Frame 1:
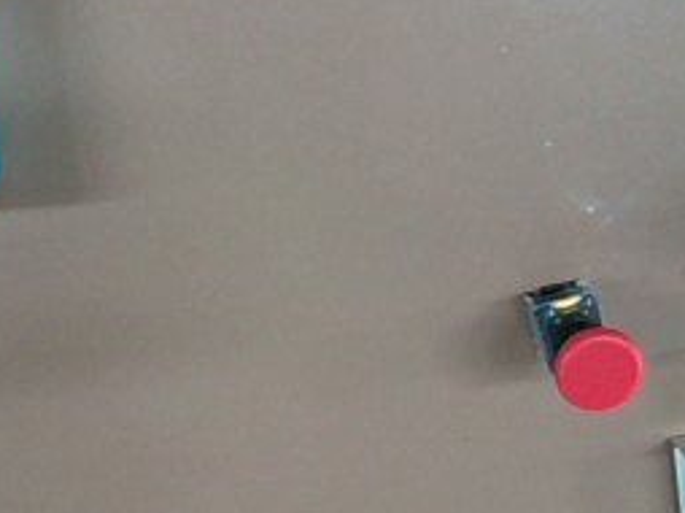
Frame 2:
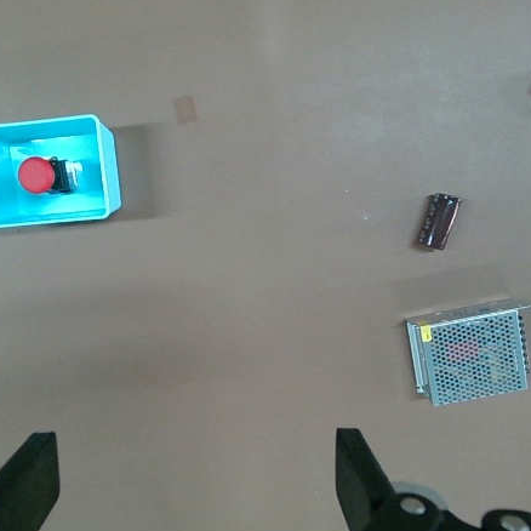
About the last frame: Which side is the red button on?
left
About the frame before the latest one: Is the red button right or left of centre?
right
